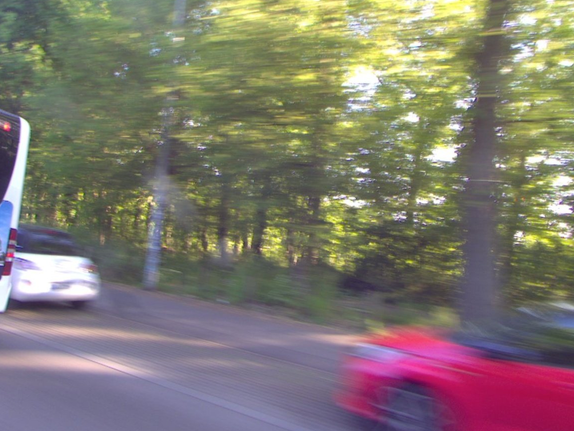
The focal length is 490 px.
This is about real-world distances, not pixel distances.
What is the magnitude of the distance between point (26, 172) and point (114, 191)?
10.7m

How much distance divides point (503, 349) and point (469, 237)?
212 inches

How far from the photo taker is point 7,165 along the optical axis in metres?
5.59

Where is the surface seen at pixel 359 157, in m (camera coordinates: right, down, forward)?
(1.55, -1.18, 10.75)

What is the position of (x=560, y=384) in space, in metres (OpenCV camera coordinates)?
(2.15, 1.28, 3.81)

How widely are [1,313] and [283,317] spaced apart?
610 centimetres

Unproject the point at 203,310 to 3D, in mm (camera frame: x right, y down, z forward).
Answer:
(-1810, 2007, 10616)

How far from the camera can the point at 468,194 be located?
361 inches

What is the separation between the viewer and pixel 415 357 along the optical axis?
4379 millimetres

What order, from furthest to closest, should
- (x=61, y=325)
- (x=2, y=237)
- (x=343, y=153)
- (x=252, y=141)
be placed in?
(x=252, y=141), (x=343, y=153), (x=61, y=325), (x=2, y=237)

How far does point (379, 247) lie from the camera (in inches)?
842

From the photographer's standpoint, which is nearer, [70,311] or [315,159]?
[70,311]

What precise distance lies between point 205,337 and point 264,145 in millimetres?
4493

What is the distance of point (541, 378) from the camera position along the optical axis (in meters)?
3.88

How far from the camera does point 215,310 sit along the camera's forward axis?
425 inches

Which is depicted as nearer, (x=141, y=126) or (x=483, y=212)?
(x=483, y=212)

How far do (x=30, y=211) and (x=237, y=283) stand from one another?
6.45 m

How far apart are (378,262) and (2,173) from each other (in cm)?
1437

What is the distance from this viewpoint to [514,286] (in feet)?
57.9

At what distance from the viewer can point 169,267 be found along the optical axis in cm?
1570

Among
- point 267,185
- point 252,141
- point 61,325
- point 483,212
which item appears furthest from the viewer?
point 267,185

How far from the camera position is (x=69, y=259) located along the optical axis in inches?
345

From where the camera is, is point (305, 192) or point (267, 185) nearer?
point (305, 192)
